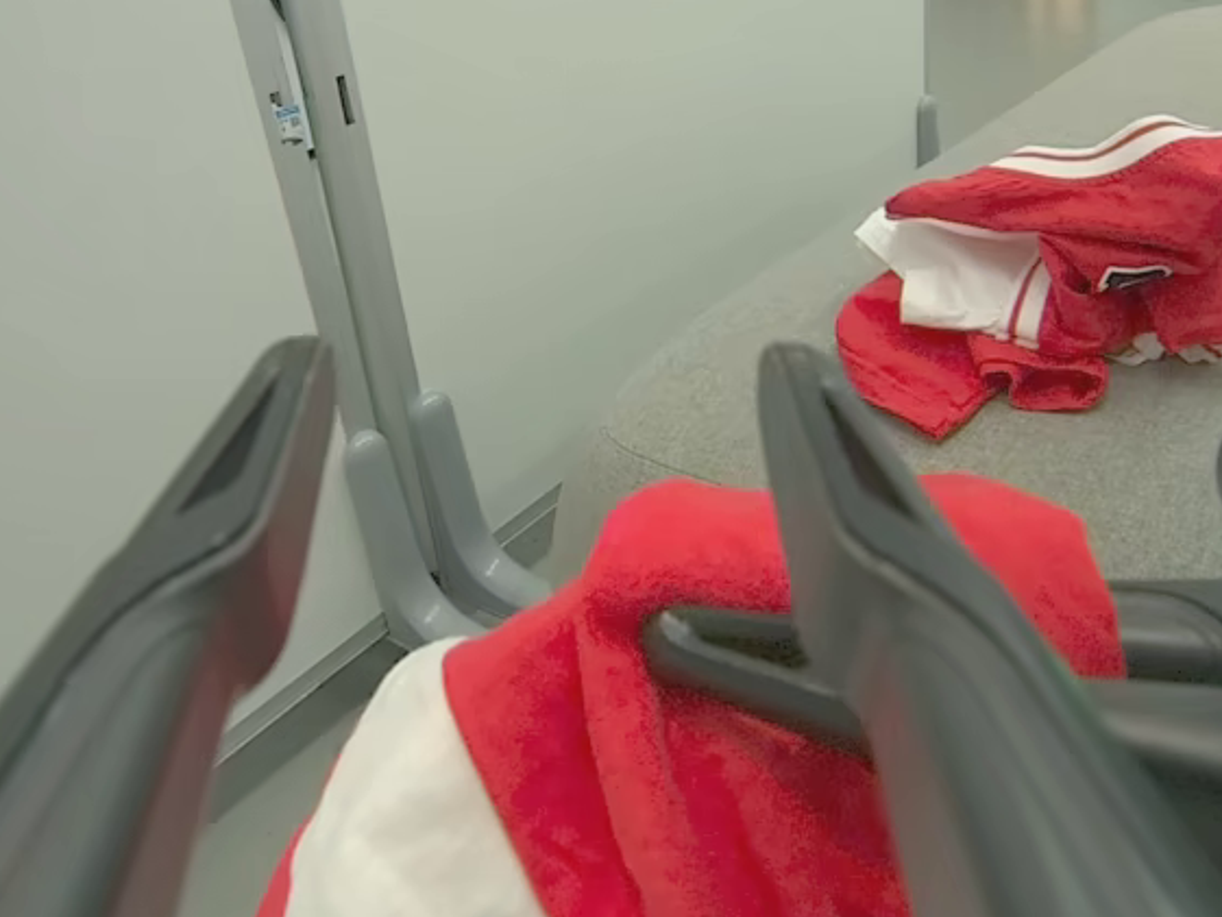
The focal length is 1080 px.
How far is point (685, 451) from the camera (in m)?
0.525
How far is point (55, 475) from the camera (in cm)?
61.8
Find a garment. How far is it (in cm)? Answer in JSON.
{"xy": [1068, 258], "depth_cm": 45.8}
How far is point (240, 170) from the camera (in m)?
0.675
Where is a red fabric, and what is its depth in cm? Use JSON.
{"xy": [700, 828], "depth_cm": 11.9}
